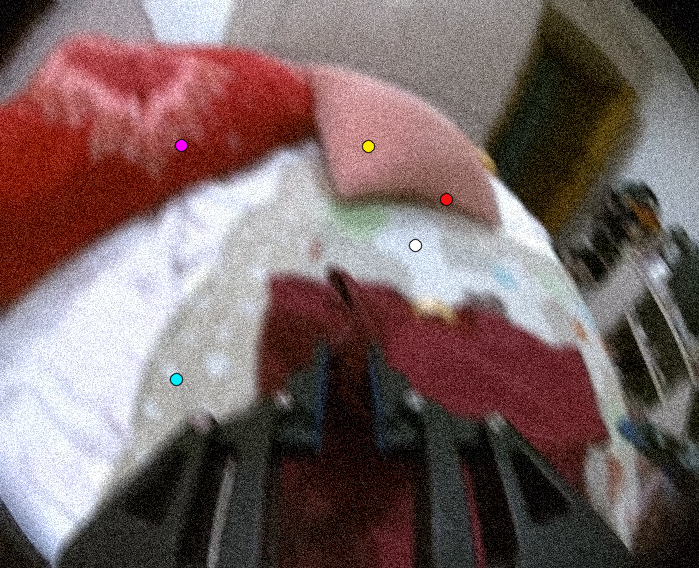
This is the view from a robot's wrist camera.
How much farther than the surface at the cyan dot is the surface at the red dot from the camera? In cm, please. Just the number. 27.9
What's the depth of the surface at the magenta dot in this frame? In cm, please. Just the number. 22.6
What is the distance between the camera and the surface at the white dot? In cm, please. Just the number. 35.2
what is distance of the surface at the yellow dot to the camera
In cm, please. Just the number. 33.1
